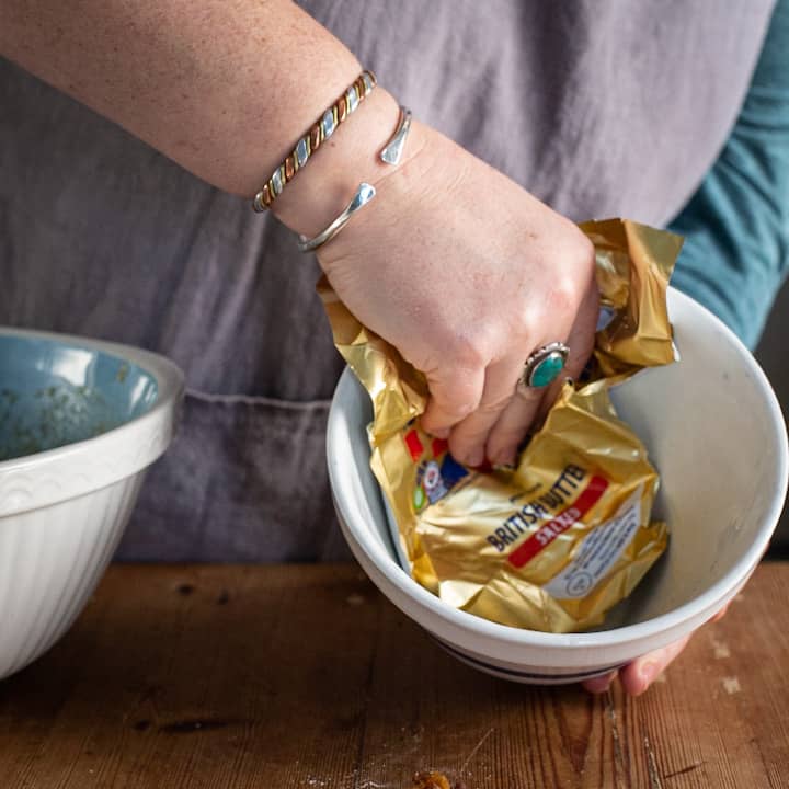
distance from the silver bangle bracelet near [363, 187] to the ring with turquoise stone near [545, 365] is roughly 10 cm
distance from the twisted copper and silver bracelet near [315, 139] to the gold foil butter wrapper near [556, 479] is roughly 17 cm
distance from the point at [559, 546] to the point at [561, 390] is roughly 6 cm
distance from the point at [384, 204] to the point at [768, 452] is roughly 16 cm
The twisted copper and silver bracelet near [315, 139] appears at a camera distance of 52 cm.
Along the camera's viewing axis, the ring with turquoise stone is 57 cm out.
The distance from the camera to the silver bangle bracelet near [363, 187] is 53 cm.
